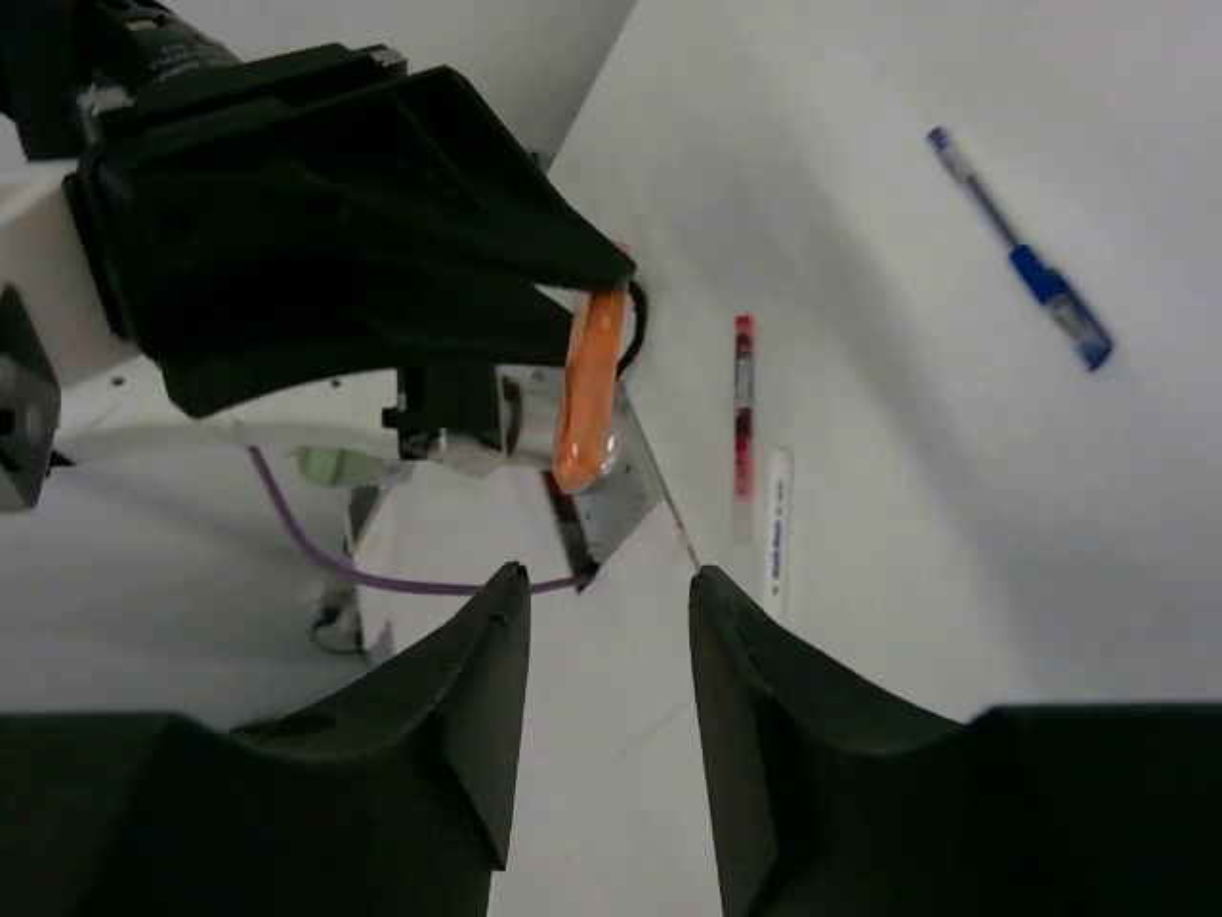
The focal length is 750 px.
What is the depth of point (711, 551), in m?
0.48
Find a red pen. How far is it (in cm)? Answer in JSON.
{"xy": [745, 329], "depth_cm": 46.5}
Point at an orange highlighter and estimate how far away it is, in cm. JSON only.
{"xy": [583, 434], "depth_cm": 18.2}
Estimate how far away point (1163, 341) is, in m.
0.28
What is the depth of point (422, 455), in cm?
49.6
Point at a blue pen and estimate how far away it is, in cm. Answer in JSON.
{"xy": [1051, 287], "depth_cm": 31.2}
